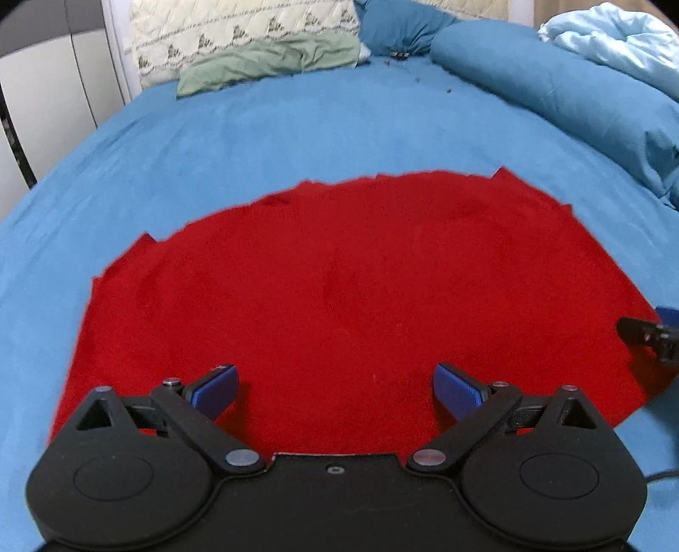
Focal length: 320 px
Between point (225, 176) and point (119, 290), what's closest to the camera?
Point (119, 290)
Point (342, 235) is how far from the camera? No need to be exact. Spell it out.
Nine inches
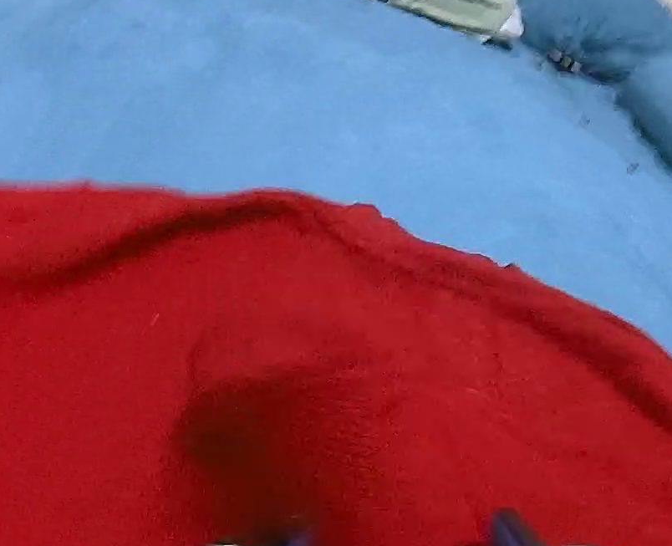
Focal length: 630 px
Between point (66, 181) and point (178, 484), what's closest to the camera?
Point (178, 484)
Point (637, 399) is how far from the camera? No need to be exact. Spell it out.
Nine inches
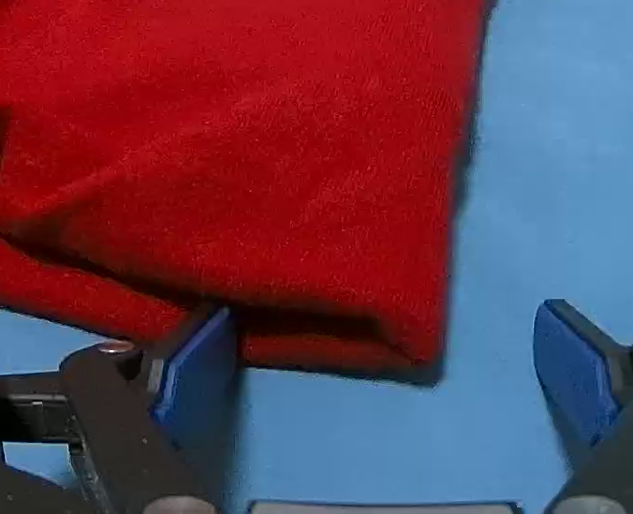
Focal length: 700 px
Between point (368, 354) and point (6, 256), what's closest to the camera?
Point (368, 354)
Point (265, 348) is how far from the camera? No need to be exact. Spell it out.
Six inches
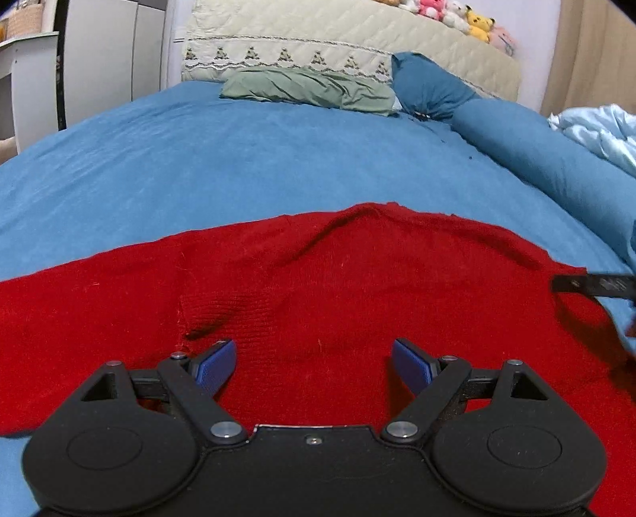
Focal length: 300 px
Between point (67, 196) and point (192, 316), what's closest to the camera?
Point (192, 316)
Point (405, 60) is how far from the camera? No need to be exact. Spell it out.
Forty-three inches
